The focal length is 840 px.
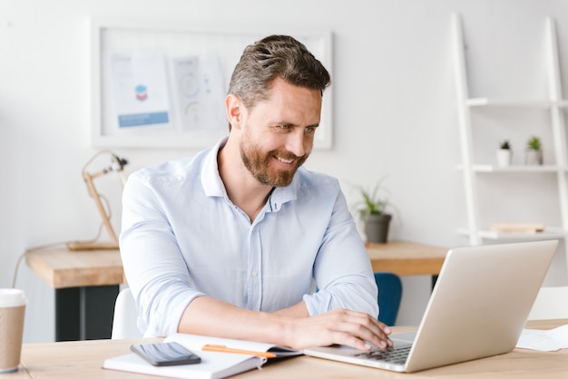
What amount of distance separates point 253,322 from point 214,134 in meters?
2.24

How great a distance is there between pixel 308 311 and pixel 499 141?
2.74m

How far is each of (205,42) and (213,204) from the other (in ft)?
6.12

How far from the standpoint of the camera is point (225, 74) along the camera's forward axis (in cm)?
382

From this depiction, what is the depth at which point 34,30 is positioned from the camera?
11.7 ft

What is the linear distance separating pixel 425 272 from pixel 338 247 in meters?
1.40

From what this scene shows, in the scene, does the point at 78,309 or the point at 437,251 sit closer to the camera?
the point at 78,309

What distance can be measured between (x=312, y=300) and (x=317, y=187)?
43 centimetres

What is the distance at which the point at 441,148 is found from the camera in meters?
4.26

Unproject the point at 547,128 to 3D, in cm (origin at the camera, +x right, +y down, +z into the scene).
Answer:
(142, -33, 450)

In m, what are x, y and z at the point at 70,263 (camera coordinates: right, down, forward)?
(-0.78, 0.27, 3.07)

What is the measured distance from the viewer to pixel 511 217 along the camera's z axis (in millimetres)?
4434

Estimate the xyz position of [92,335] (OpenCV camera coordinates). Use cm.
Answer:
(-68, 52, 298)

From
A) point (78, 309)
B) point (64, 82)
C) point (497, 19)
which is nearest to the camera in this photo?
point (78, 309)

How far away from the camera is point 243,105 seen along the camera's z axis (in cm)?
208

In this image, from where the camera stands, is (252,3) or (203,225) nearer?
(203,225)

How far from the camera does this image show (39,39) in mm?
3570

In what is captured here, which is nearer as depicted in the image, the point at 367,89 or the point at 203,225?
the point at 203,225

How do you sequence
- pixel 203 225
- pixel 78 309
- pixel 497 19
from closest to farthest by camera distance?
1. pixel 203 225
2. pixel 78 309
3. pixel 497 19

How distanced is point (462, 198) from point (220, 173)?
239 cm

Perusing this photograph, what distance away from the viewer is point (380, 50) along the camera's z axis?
4.13 meters

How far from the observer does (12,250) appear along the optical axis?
140 inches

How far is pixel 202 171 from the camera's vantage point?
2.13 metres
